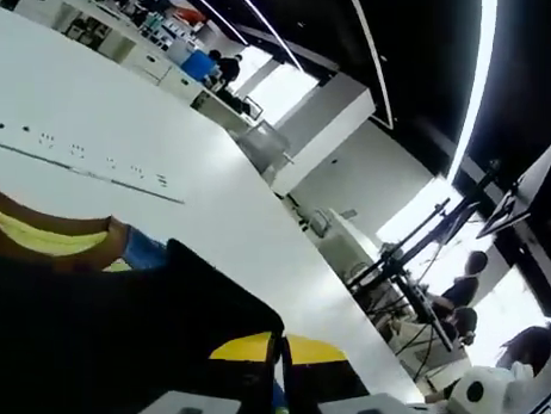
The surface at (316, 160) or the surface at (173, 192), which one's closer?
the surface at (173, 192)
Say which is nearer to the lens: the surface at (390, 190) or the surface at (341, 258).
the surface at (341, 258)
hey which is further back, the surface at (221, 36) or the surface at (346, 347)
the surface at (221, 36)
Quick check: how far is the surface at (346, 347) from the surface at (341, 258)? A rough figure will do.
about 1.9 meters
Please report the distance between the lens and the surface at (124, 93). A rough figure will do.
about 0.4 meters
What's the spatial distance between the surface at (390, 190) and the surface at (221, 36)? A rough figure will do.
about 5.8 meters
